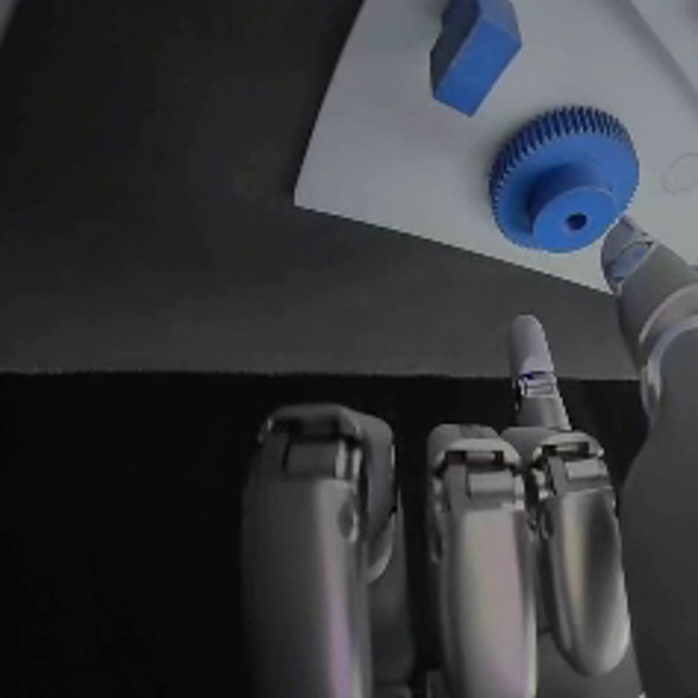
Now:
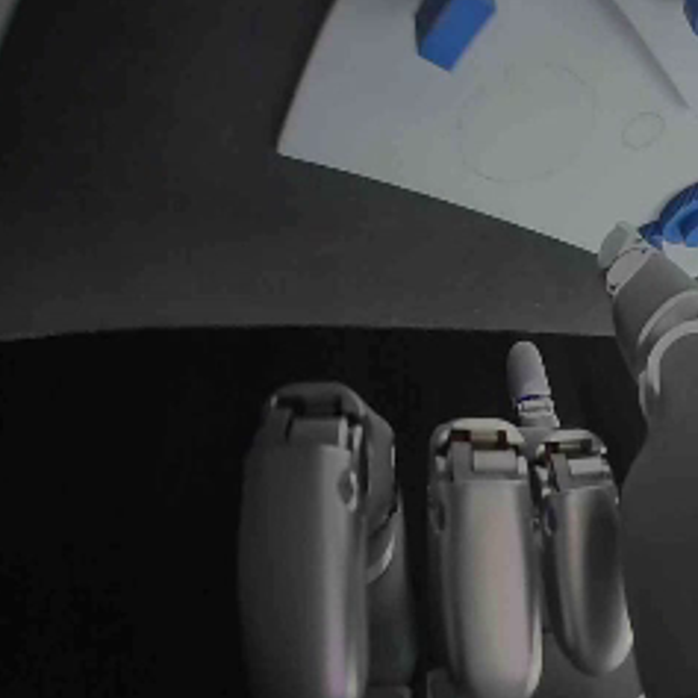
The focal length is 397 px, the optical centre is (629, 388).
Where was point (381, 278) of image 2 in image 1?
[409, 329]
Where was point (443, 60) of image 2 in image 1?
[464, 103]
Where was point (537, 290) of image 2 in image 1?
[572, 338]
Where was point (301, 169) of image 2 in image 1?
[319, 220]
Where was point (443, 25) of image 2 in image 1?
[461, 62]
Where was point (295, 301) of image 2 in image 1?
[320, 351]
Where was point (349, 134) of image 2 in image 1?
[366, 183]
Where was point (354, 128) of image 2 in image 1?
[372, 177]
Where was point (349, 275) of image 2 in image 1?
[375, 326]
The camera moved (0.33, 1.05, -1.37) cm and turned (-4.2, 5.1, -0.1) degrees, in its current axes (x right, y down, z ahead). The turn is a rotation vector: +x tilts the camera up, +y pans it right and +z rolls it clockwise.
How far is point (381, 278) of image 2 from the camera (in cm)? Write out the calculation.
Same point in image 1: (409, 329)
Lens distortion: too large to triangulate
Depth ≈ 20.9 cm
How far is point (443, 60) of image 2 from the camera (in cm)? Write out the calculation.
Same point in image 1: (464, 103)
Lens distortion: too large to triangulate
Depth ≈ 8.7 cm
